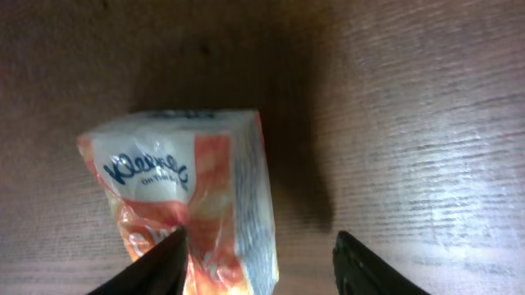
Query: What two moves in the plane normal to the approach direction would put the TCP in line with the orange pack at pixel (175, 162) (cm)? Answer in JSON. Positive means right and down.
Result: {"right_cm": -2.3, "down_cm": -3.6}
